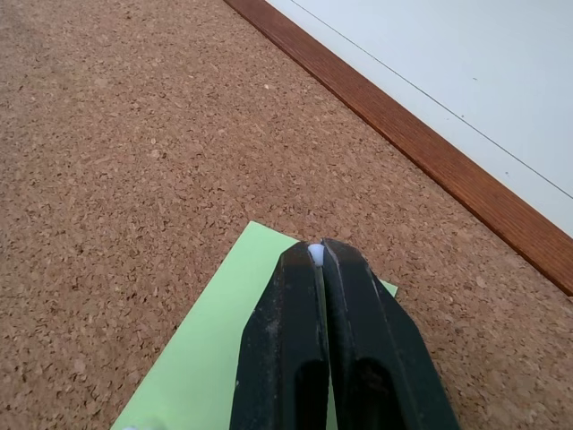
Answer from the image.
1. which one closer to camera, the point at (502, 58) or the green note at (216, 359)?
The green note at (216, 359)
2. Tell me which of the point at (529, 206) and the point at (67, 38) sits nearer to the lens.
The point at (529, 206)
3. Give the depth of the point at (380, 137) relative to the camera. I need it in centimetres. Roughly is fine.
14 cm
4. distance from camera to the point at (318, 55) in centimetres? Roughly is fine.
17 cm
5. Can you estimate how far the green note at (216, 359) is from the point at (54, 15) in centimetres? Roughly is fine.
20 cm
